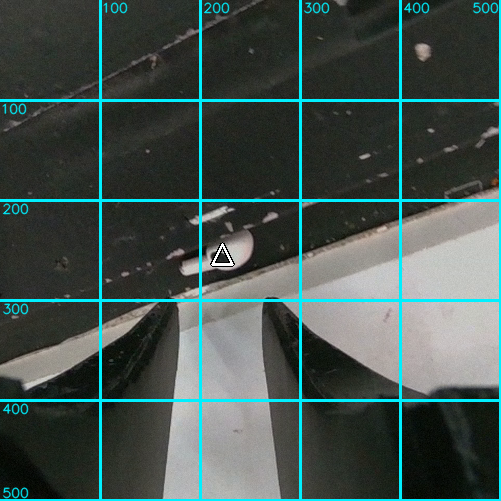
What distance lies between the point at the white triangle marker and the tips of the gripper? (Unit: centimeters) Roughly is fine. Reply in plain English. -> Roughly 2 centimetres.
